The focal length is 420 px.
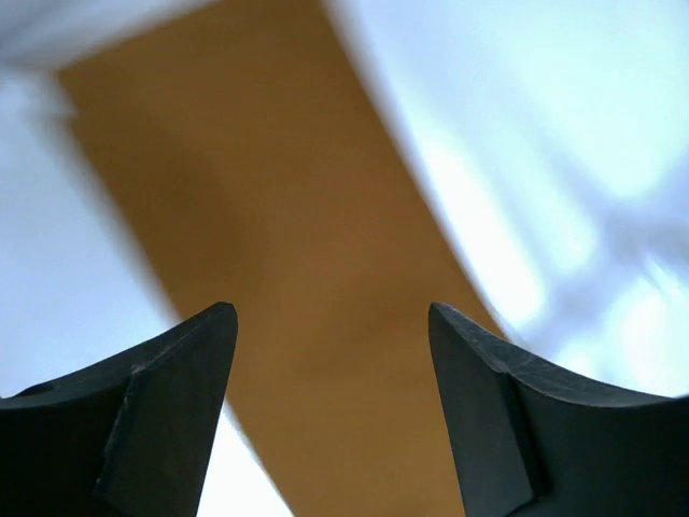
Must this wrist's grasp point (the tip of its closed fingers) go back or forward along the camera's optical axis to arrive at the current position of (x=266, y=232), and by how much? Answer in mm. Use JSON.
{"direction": "forward", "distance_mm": 132}

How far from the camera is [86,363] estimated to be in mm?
272

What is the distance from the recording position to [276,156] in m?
0.274

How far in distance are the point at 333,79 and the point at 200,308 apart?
0.574 ft

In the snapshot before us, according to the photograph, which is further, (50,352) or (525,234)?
(525,234)

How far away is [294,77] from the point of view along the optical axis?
0.269m

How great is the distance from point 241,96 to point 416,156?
4.82 inches

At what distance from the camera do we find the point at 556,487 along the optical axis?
0.065 metres

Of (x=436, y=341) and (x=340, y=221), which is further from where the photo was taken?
(x=340, y=221)

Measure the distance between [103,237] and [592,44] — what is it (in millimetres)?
368

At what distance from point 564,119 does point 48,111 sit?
346mm

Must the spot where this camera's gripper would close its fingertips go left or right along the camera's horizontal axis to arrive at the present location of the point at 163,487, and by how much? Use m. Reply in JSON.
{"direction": "left", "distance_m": 0.035}

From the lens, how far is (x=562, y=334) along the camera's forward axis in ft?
1.141

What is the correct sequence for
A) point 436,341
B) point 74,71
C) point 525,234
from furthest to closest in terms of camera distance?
point 525,234 > point 74,71 > point 436,341

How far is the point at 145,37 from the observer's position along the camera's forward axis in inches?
9.77

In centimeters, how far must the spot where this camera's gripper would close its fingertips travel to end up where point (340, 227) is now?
14.7

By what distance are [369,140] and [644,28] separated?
23.2 cm

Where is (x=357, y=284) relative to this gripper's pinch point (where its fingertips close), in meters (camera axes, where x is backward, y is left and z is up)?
(-0.152, -0.013, 0.002)

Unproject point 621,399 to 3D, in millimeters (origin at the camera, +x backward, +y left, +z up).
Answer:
(-61, -40, -20)

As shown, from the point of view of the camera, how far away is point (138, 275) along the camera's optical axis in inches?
10.63

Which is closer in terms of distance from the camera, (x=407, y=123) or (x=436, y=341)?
(x=436, y=341)

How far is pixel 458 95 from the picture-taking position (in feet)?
0.965

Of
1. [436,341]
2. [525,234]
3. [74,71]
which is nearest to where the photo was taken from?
[436,341]

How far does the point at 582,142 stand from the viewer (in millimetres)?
320

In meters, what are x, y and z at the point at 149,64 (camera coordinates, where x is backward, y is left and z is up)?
(-0.251, 0.119, 0.120)

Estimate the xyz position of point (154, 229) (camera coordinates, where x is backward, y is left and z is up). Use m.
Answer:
(-0.268, 0.123, 0.022)

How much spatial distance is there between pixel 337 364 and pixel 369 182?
13.3 centimetres
